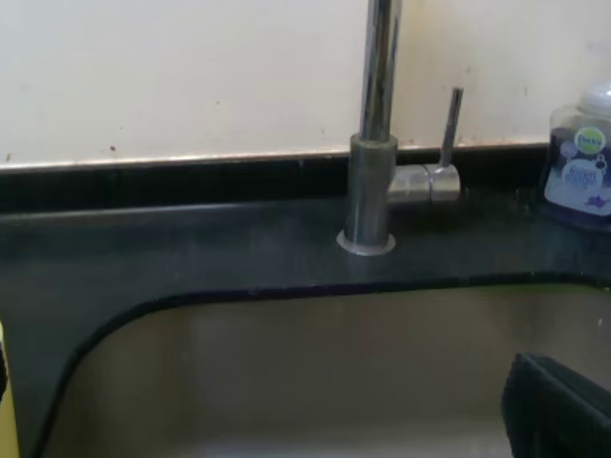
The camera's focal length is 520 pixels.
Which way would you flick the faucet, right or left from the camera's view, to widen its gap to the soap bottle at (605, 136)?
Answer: Left
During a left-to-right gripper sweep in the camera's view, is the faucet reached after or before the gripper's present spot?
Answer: After
